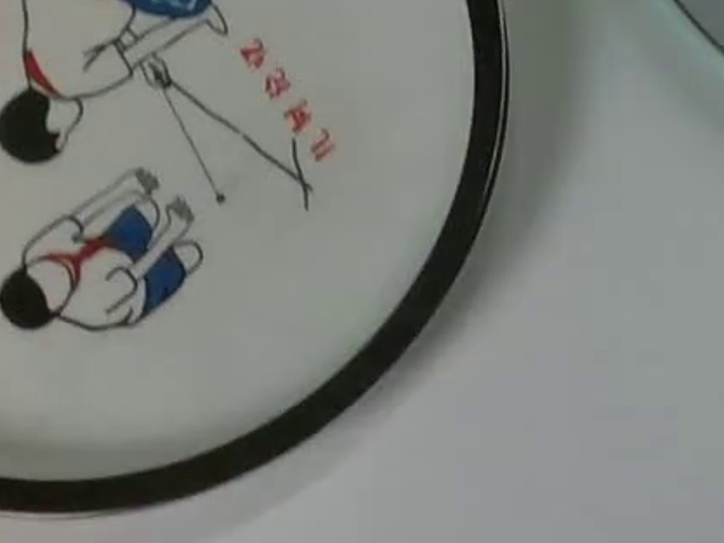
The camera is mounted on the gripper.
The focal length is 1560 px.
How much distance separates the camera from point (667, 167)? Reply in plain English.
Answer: Point (667, 167) lies at roughly 35.0 centimetres from the camera.
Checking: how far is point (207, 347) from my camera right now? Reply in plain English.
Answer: Point (207, 347) is at a depth of 35.4 centimetres.
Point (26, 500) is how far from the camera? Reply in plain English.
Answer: Point (26, 500) is at a depth of 33.7 centimetres.
